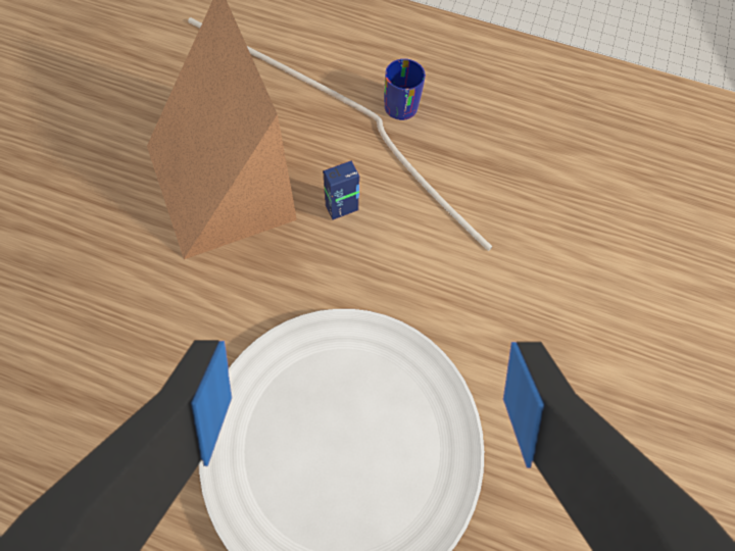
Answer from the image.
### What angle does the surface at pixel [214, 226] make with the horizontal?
90°

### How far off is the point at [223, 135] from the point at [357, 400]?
20 centimetres

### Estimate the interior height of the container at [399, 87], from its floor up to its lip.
3 centimetres

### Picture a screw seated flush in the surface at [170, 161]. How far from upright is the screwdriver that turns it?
54°

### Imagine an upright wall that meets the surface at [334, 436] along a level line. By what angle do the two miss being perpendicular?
0°

